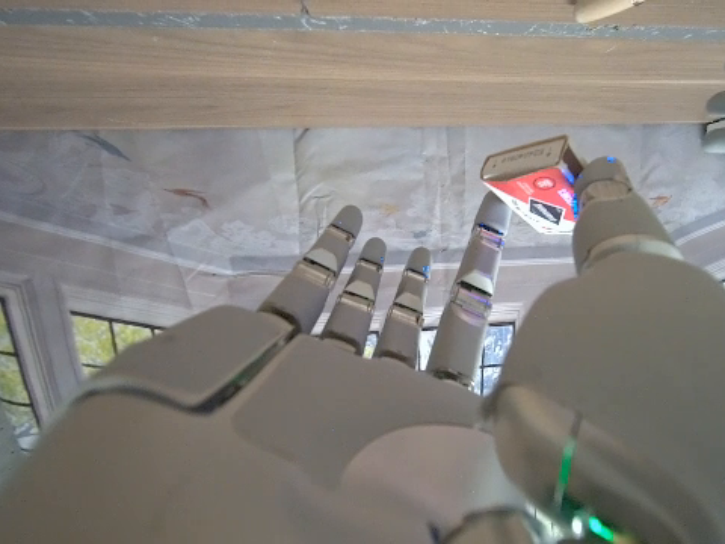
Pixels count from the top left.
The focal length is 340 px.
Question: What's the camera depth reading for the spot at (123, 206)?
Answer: ~21.0 inches.

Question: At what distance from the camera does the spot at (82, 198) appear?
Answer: ~21.0 inches.

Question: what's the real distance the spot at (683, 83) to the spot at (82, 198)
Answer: ~31.7 inches.

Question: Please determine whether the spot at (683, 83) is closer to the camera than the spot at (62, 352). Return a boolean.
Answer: True

